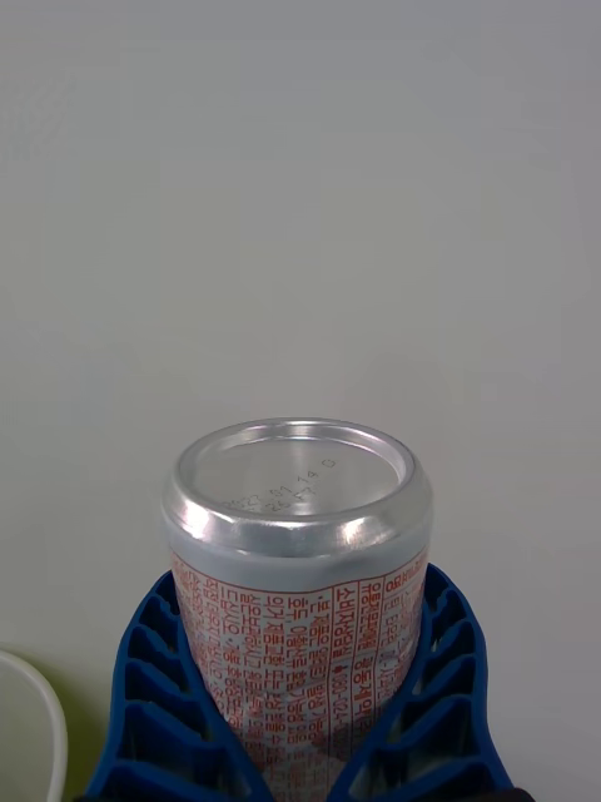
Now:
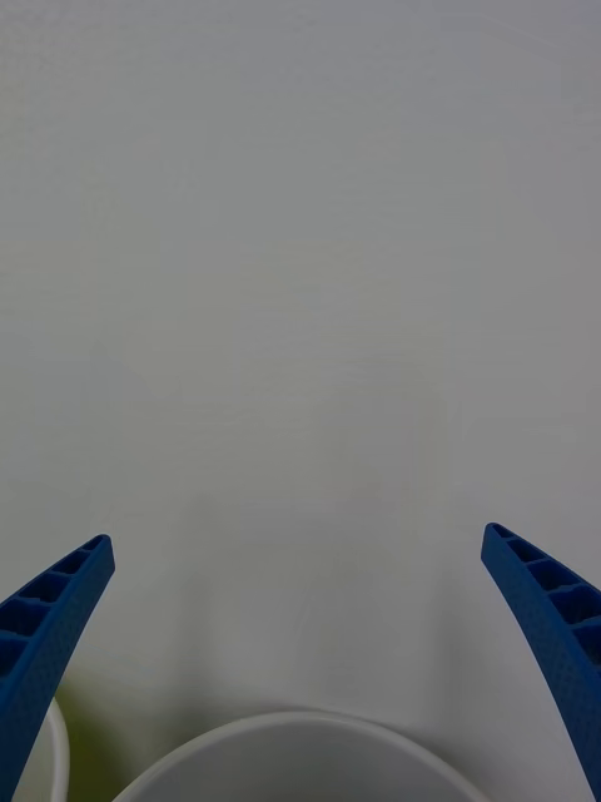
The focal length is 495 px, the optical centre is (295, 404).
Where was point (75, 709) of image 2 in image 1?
[74, 701]
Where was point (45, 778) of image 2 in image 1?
[47, 762]
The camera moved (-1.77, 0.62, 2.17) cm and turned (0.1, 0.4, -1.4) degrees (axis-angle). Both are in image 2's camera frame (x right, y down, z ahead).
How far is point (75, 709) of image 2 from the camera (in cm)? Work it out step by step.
Match in image 1: (74, 701)
Lens distortion: small
Without the rotation = (74, 701) rotated by (-0.1, -0.4, 1.4) degrees = (62, 698)
Disparity in x = 62 - 75 = -13 px
Pixels from centre = 62 - 295 = -233 px
Depth = (focal length * move right - pixels from centre * move ahead) / disparity = (495 * (-1.77) - (-233) * 2.17) / (-13) = (-876.15 - (-505.61)) / (-13) = -370.54 / (-13) = 28.5 cm
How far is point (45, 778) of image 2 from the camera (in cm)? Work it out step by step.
Match in image 1: (47, 762)
Lens distortion: too large to triangulate
Depth by eye ~ 23.8 cm
